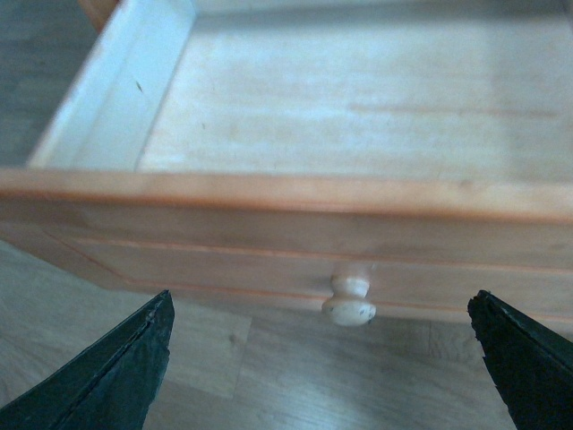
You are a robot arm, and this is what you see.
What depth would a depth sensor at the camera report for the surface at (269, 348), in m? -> It's roughly 0.488 meters from the lens.
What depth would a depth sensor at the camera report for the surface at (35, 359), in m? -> It's roughly 0.530 meters from the lens.
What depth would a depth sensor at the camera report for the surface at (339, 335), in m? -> It's roughly 0.482 meters from the lens.
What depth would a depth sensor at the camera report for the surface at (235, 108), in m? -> It's roughly 0.295 meters from the lens.
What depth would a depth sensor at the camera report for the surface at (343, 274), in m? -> It's roughly 0.167 meters from the lens.
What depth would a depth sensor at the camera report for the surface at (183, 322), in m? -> It's roughly 0.524 meters from the lens.
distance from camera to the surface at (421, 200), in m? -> The camera is 0.112 meters from the surface at (421, 200).
